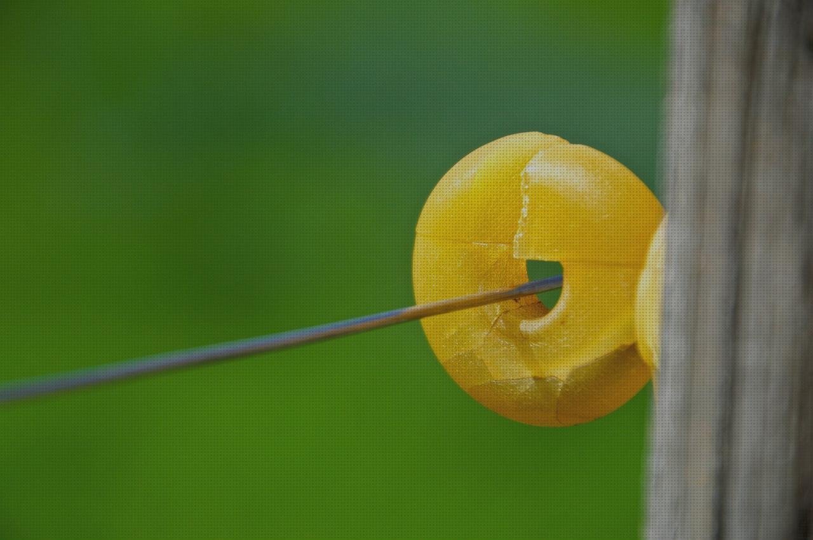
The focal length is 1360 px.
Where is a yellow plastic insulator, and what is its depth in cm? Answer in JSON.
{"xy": [495, 255], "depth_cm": 19.5}
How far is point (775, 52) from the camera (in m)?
0.123
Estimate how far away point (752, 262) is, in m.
0.124
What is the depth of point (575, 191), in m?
0.180
